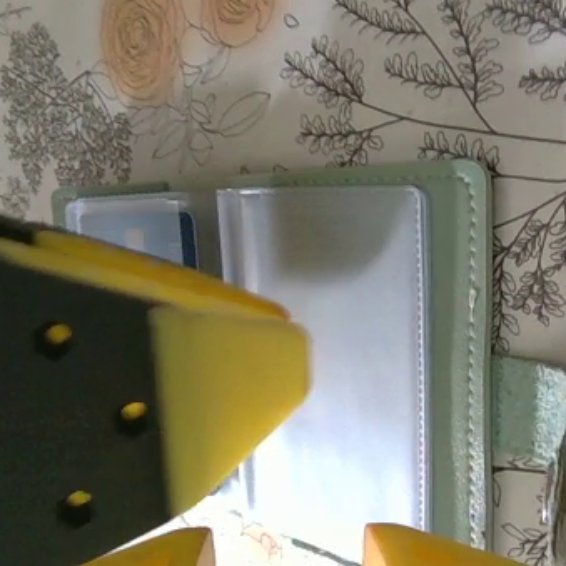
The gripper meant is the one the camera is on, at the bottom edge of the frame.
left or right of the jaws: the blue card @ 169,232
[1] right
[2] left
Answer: [2]
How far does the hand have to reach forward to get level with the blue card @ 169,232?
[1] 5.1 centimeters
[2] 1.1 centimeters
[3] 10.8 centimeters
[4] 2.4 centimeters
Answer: [3]
